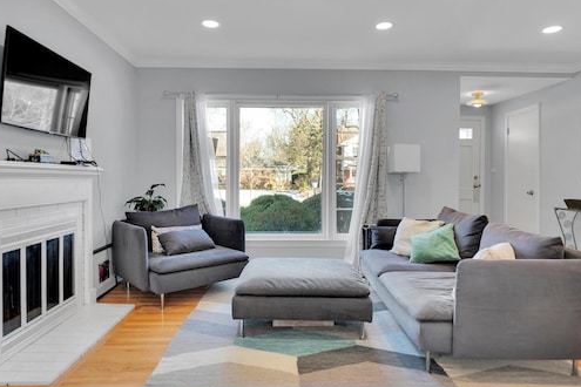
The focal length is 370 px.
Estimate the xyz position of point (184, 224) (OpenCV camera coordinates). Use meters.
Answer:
(-1.11, 0.32, 3.93)

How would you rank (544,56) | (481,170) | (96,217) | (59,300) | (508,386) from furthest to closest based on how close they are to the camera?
(481,170) > (544,56) > (96,217) > (59,300) > (508,386)

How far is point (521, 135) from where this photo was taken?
5646 mm

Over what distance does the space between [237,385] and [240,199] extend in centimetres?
284

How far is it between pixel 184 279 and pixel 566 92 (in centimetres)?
516

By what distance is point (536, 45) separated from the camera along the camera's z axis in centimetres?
396

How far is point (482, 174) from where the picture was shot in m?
6.36

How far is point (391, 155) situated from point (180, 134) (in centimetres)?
261

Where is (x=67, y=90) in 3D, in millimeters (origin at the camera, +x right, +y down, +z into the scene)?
(-1752, -808, 2881)

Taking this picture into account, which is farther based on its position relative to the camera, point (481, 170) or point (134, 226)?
point (481, 170)

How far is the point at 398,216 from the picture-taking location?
4.73 meters

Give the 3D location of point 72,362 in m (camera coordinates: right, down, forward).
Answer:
(-1.33, 1.03, 2.29)

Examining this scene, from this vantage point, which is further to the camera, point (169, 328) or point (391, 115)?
point (391, 115)

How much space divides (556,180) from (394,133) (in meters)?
2.28

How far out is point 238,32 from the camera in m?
3.59

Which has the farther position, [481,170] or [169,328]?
[481,170]

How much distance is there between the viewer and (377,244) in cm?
389

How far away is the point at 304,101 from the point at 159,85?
181 cm

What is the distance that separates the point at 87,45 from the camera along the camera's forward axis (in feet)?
11.0

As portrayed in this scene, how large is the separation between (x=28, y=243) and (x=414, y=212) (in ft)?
13.2

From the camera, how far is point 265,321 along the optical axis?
2.99m

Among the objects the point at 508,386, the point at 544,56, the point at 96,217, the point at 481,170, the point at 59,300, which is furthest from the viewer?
the point at 481,170

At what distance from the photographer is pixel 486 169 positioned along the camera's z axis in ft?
20.9
